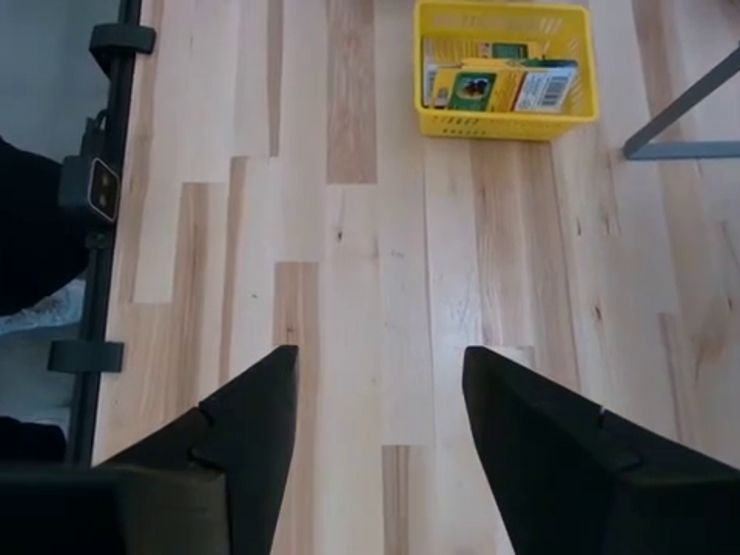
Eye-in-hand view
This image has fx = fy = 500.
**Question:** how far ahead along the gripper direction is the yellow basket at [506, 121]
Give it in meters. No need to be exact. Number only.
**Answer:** 0.36

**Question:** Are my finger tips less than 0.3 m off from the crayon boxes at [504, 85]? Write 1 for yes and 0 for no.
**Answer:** 0

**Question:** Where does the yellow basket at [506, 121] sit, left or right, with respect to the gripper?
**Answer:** right

